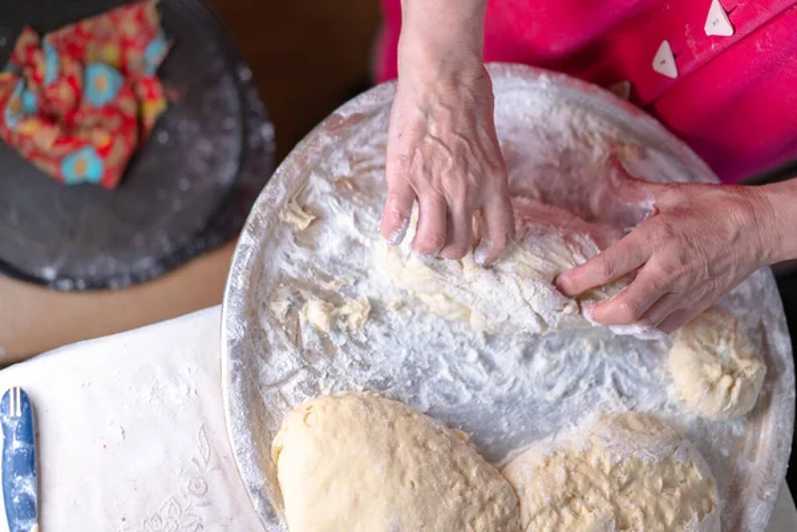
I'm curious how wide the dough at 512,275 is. Roughly 4.0 inches.
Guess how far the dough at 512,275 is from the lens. Roughly 29.9 inches.
